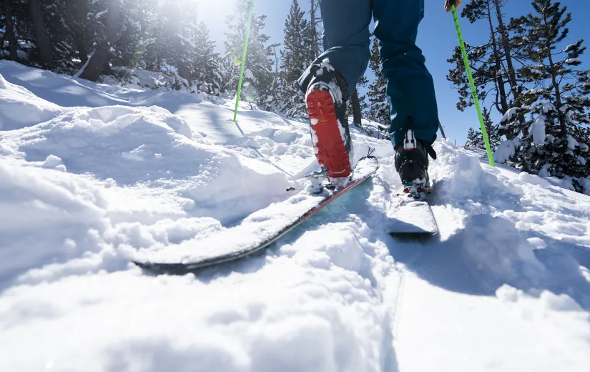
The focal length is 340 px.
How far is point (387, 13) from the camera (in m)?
1.416
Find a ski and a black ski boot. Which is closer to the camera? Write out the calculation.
Ski: at (252, 227), depth: about 103.5 cm
Black ski boot: at (413, 163), depth: about 133.1 cm
Depths: 103.5 < 133.1
Closer to the camera: ski
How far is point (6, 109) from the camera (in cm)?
160.6
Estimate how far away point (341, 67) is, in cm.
139.7
